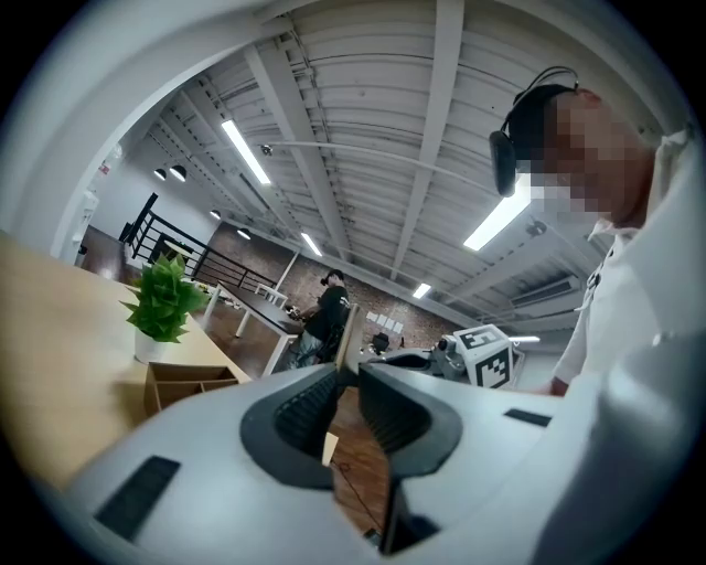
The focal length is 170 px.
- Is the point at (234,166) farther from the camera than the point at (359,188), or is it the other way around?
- The point at (234,166), I'd say.
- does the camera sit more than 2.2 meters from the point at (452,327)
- yes
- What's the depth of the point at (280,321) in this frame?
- The depth is 1.59 meters.
